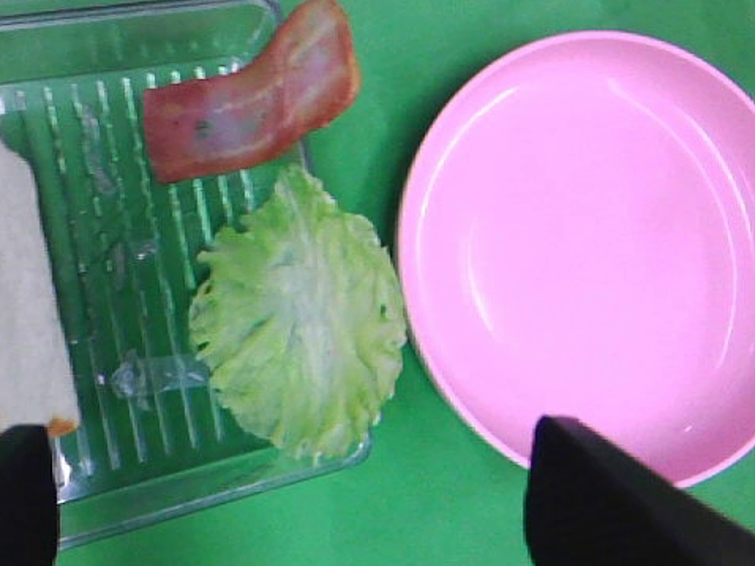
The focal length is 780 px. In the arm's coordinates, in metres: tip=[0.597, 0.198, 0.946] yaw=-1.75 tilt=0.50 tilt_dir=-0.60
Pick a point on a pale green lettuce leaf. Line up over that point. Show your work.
Pale green lettuce leaf: at (297, 312)
Going straight down, the gripper lands at: (165, 390)
Gap right in the image ≈ 0.052 m
Gap up in the image ≈ 0.033 m
Image right, in the arm's axes = (cos(yaw), sin(yaw)) = (cos(-1.75), sin(-1.75)) = (-0.178, -0.984)
Image up, in the arm's axes = (-sin(yaw), cos(yaw)) = (0.984, -0.178)
Move = gap right · image right + gap up · image up = 0.052 · (-0.178, -0.984) + 0.033 · (0.984, -0.178) = (0.023, -0.057) m
New position = tip + move = (0.597, 0.198) + (0.023, -0.057) = (0.620, 0.141) m
Length of the move = √(0.023² + (-0.057)²) = 0.061 m
Lined up before moving (within 0.02 m)? 0.061 ≥ 0.02, so no
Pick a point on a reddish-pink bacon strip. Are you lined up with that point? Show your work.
Reddish-pink bacon strip: at (217, 124)
Going straight down, the gripper lands at: (165, 390)
Gap right in the image ≈ 0.020 m
Gap up in the image ≈ 0.116 m
Image right, in the arm's axes = (cos(yaw), sin(yaw)) = (cos(-1.75), sin(-1.75)) = (-0.178, -0.984)
Image up, in the arm's axes = (-sin(yaw), cos(yaw)) = (0.984, -0.178)
Move = gap right · image right + gap up · image up = 0.020 · (-0.178, -0.984) + 0.116 · (0.984, -0.178) = (0.111, -0.040) m
New position = tip + move = (0.597, 0.198) + (0.111, -0.040) = (0.708, 0.158) m
Length of the move = √(0.111² + (-0.040)²) = 0.118 m
Lined up (within 0.02 m)? 0.118 ≥ 0.02, so no
